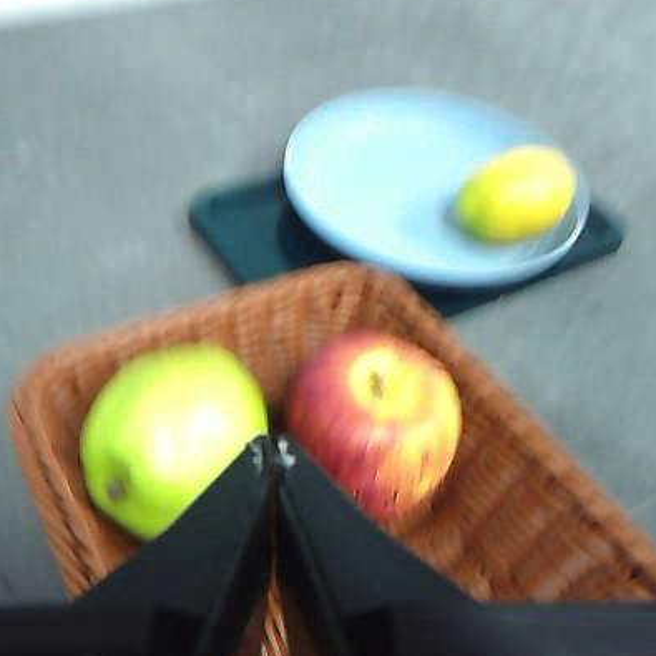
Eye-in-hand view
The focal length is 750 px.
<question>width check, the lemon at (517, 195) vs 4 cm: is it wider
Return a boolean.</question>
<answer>true</answer>
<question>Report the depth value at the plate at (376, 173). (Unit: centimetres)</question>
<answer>Maybe 55.6 cm.</answer>
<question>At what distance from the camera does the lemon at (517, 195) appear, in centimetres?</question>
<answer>Somewhere near 46.7 cm.</answer>
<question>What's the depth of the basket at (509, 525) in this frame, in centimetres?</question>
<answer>31.5 cm, roughly.</answer>
